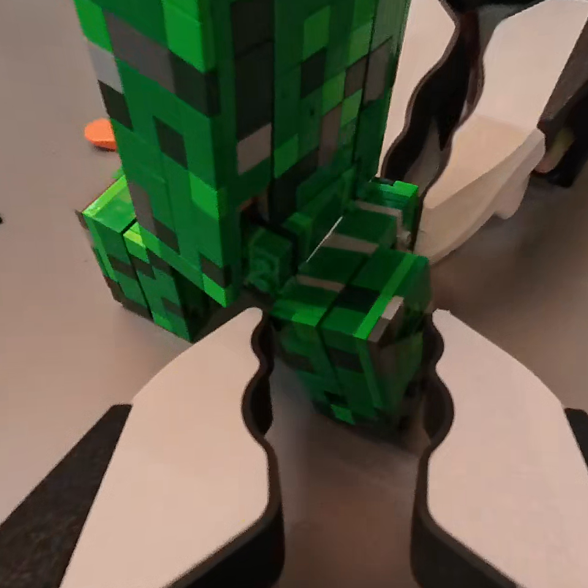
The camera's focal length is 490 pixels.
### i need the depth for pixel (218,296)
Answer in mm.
129 mm

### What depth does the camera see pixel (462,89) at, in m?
0.197 m

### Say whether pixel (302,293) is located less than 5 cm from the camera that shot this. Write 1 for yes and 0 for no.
0

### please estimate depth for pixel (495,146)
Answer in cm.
15.4 cm

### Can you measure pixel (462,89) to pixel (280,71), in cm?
12.9 cm

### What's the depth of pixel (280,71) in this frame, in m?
0.095 m

